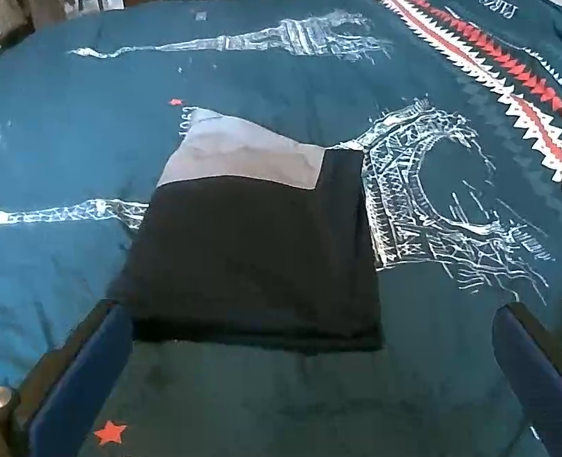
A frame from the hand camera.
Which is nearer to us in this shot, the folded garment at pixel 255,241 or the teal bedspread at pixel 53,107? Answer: folded garment
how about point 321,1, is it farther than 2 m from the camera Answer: No
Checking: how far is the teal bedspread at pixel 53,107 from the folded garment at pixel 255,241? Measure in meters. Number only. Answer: 0.55
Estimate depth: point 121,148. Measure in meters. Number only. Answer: 0.62
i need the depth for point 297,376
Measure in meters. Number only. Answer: 0.36
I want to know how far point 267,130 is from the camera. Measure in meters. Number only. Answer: 0.64
